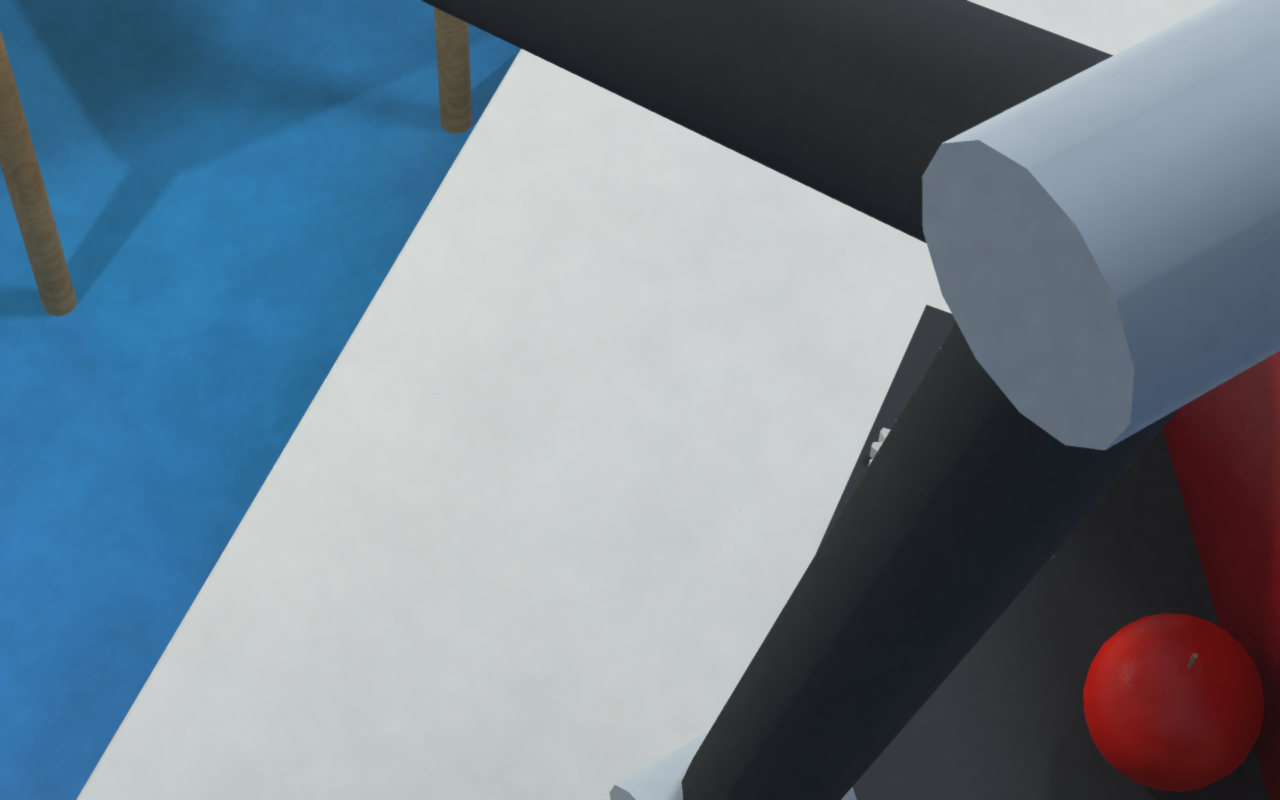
does the spot at column 311, row 182 sit further than 1 m away from the lens
Reply YES or NO.
YES
Between the spot at column 846, row 684 and the spot at column 774, row 300, what's closest to the camera?
spot at column 846, row 684
Between the spot at column 761, row 567 and the spot at column 27, row 85, which is at greater depth?
spot at column 27, row 85
With the spot at column 1242, row 428 as zero, what's the depth of the spot at column 102, row 14 (meters)? Leave out the unit.
1.18
I'd like to know the distance between the spot at column 761, row 567 and the spot at column 102, row 14. Measure in meters. Leave out the unit.
1.30
how far is it the spot at column 846, row 684 to the spot at column 774, row 300
Measure in meters. Leave out the unit.
0.54
